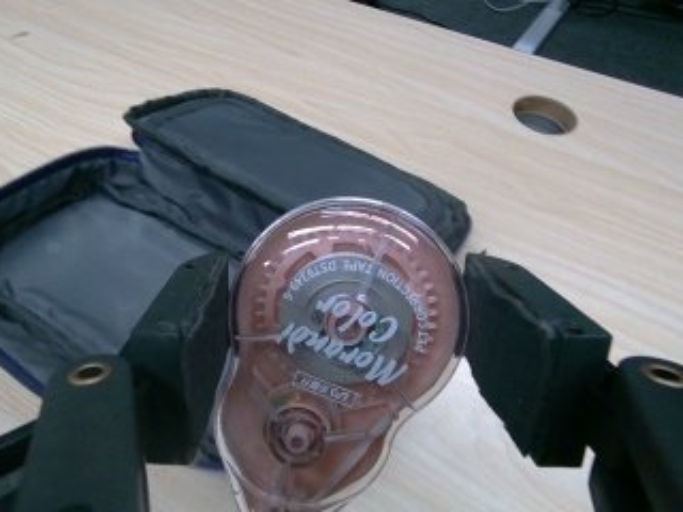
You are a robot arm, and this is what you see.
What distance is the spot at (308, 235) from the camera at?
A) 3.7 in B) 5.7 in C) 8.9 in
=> A
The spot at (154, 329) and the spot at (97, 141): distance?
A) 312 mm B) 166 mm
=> A
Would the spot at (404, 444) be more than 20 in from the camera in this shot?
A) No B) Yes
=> A
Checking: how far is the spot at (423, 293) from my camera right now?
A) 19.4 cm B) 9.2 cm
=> B
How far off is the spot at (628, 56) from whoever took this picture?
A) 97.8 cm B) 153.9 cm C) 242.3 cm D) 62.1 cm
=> B
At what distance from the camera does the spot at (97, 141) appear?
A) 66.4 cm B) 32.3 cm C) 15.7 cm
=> B
